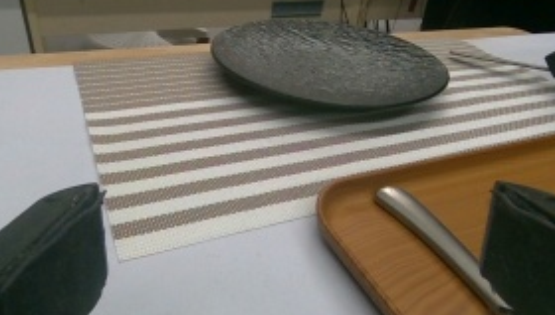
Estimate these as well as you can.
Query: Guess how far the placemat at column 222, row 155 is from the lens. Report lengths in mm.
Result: 272 millimeters.
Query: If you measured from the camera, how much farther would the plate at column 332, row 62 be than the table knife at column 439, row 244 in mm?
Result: 204 millimeters.
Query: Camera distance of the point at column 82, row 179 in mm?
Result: 235 millimeters.
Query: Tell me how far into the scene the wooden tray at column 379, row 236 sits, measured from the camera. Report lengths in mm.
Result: 220 millimeters.
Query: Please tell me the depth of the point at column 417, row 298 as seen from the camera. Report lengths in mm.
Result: 188 millimeters.
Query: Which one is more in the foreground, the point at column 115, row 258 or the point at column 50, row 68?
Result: The point at column 115, row 258.
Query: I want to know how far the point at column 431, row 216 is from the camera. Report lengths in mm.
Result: 229 millimeters.
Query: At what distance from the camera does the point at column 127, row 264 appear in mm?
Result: 188 millimeters.
